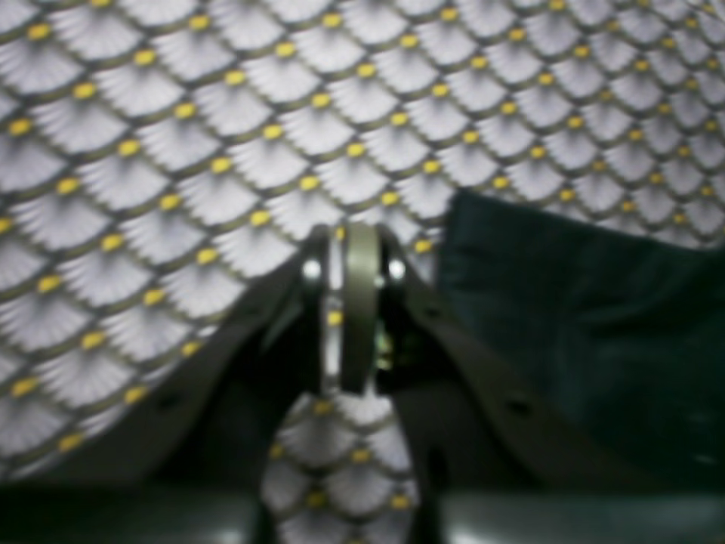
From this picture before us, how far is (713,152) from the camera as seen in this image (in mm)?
252

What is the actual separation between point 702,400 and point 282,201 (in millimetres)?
227

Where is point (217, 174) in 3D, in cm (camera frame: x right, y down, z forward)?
(-6.2, -4.2, 17.2)

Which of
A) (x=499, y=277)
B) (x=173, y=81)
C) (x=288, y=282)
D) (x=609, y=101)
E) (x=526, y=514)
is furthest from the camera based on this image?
(x=609, y=101)

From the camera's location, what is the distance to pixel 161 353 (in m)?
0.162

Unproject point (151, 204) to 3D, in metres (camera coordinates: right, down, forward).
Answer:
(-0.087, -0.028, 0.164)

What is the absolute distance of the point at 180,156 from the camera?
168 millimetres

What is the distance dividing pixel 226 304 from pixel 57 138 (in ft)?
0.307

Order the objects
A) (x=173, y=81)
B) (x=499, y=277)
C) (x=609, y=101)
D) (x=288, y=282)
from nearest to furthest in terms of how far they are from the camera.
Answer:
(x=288, y=282)
(x=173, y=81)
(x=499, y=277)
(x=609, y=101)

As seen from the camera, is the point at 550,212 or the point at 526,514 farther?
the point at 550,212

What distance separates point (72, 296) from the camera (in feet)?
0.505

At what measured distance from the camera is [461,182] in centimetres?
20.5

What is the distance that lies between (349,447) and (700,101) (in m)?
0.281

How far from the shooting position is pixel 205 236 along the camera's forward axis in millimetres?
169

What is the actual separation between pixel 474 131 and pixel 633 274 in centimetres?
10.7

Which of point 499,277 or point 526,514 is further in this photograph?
point 499,277

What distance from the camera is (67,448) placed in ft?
0.491

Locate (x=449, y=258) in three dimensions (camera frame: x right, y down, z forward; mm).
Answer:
(40, -6, 192)

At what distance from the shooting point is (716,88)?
0.255 meters

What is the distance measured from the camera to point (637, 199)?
9.20 inches

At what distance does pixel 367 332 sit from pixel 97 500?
0.218 feet

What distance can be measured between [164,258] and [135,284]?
15 millimetres

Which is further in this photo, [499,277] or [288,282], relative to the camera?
[499,277]
